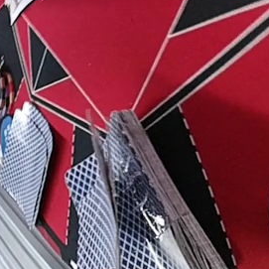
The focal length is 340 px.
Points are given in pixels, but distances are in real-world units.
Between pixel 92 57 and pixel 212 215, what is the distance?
110 mm

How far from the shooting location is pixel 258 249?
4.68 inches

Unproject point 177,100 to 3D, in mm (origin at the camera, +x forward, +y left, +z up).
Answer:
(145, -18, 14)

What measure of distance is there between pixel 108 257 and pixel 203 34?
0.329ft

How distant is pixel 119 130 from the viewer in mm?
142

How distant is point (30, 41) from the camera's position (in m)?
0.253

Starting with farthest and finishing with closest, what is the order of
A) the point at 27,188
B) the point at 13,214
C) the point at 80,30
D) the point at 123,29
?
the point at 13,214 > the point at 27,188 > the point at 80,30 > the point at 123,29

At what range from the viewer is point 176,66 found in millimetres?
144

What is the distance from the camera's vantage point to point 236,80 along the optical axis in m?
0.122

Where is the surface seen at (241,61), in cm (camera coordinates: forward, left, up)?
(11.9, -4.0, 2.7)

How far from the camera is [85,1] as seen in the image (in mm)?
191

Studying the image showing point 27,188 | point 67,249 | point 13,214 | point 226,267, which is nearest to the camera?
point 226,267

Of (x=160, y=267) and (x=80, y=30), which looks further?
(x=80, y=30)

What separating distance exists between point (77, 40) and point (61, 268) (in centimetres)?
17.5

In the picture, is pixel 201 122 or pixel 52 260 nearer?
pixel 201 122

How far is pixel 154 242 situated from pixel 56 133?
126 millimetres

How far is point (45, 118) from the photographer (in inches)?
9.38

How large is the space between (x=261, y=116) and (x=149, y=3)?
3.02 inches

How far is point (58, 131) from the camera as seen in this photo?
0.225m

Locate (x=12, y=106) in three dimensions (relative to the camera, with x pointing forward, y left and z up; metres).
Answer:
(0.286, 0.108, 0.024)

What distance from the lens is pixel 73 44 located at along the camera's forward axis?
204 millimetres

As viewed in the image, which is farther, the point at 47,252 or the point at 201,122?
the point at 47,252

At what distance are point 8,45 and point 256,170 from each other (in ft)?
0.830
